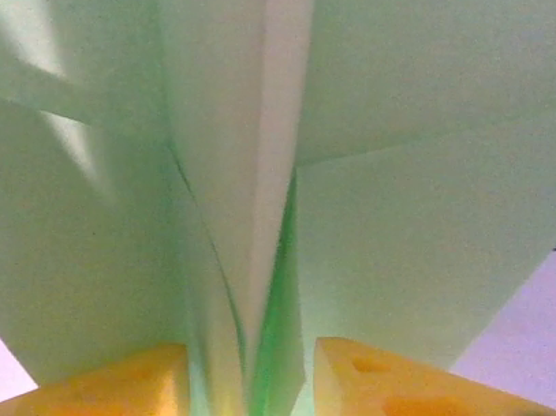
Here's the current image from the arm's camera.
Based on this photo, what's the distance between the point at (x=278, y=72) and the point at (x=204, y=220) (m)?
Close to 0.028 m.
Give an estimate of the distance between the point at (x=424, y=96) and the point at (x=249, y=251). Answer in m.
0.040 m or so.
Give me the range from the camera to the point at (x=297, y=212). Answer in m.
0.094 m, roughly.
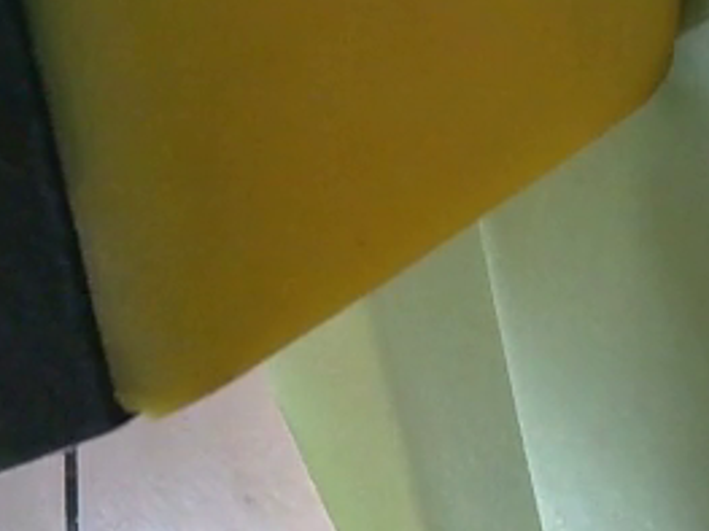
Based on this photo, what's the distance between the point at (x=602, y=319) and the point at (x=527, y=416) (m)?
Close to 0.012 m.
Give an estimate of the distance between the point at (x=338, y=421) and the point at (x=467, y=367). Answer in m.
0.018 m or so.
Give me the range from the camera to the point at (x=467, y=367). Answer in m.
0.092 m, roughly.
